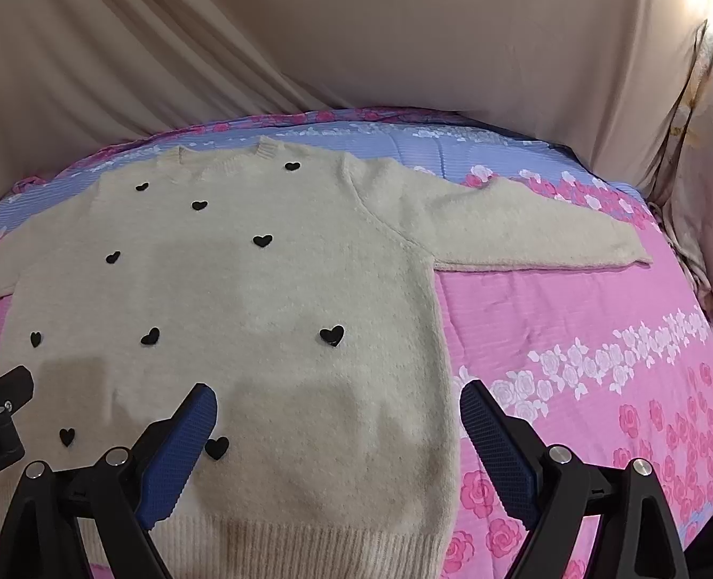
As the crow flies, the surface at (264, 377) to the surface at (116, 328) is 16.3 centimetres.
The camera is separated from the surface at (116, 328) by 25.6 centimetres.
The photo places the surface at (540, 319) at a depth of 31.1 centimetres.
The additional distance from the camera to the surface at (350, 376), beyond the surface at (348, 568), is 8.9 centimetres.
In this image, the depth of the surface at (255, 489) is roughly 19.2 centimetres.
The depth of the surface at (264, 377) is 24.6 centimetres.
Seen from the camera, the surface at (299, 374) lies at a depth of 25.1 centimetres.
